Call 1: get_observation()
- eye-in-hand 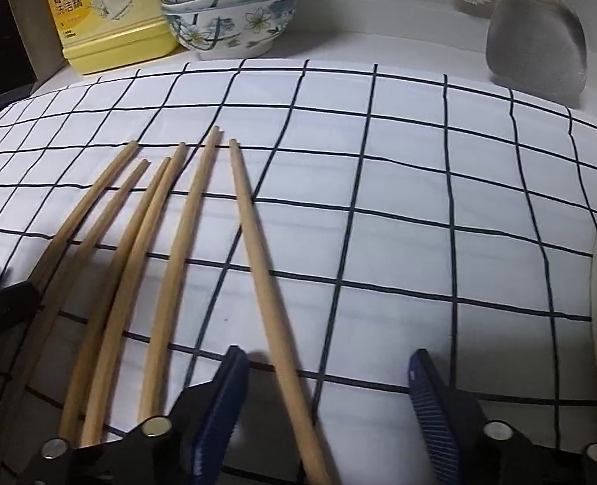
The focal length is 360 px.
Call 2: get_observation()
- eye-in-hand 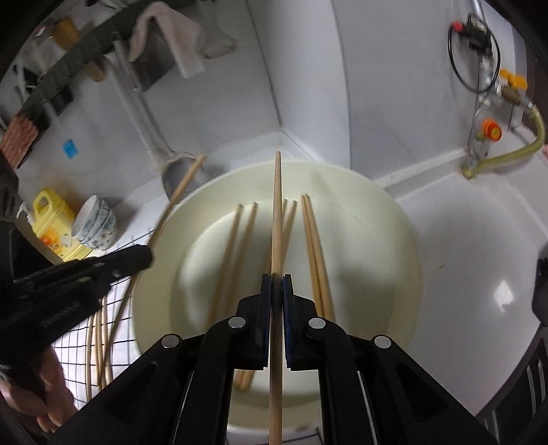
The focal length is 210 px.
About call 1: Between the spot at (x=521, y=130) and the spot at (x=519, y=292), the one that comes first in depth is the spot at (x=519, y=292).
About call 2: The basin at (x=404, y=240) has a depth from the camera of 168 millimeters.
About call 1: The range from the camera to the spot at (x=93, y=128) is 231 millimeters.
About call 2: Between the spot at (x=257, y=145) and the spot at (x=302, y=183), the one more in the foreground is the spot at (x=302, y=183).
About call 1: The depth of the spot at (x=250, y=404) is 114 millimeters.
